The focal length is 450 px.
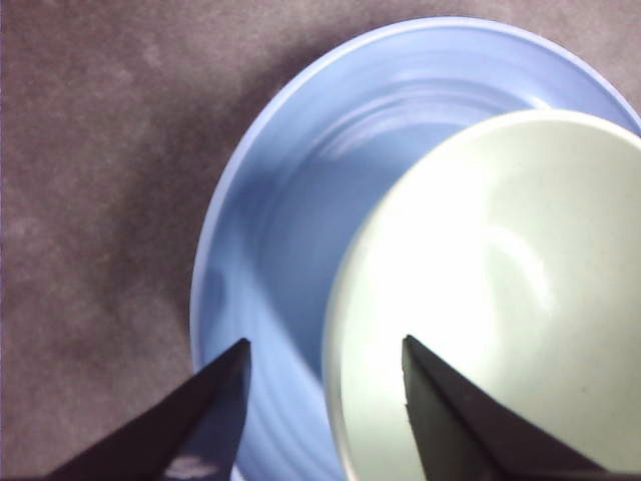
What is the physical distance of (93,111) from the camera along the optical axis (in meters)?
0.152

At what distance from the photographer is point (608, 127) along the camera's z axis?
135 mm

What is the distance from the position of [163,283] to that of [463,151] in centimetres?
10.6

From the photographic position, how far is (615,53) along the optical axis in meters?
0.217

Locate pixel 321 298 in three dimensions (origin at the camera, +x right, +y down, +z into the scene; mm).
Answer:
(-3, 21, 167)

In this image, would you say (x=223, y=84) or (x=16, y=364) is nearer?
(x=16, y=364)

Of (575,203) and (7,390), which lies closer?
(7,390)

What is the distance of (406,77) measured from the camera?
166 millimetres

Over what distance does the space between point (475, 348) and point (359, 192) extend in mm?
75

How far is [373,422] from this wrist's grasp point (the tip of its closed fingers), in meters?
0.035

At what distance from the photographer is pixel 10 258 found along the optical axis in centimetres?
14.3

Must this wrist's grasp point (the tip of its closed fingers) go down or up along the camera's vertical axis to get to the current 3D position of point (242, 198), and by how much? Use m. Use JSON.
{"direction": "up", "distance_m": 0.043}

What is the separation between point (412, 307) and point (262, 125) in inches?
3.30

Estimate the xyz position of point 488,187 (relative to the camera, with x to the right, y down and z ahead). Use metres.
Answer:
(0.057, -0.019, 0.163)

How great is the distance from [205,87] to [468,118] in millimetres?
101

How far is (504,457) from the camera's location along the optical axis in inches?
2.75

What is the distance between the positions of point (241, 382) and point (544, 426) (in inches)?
4.71

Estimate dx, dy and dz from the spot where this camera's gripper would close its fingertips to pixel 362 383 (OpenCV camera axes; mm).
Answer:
(10, 17, 25)

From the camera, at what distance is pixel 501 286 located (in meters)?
0.178

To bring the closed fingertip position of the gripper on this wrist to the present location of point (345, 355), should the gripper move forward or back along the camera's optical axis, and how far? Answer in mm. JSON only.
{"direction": "forward", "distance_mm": 22}

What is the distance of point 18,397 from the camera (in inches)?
5.57

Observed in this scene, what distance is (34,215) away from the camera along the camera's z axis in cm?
14.5

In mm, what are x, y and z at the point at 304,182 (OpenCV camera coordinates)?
(-8, -21, 162)

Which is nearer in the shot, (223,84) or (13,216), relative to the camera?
(13,216)

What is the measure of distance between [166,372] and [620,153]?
0.162 metres
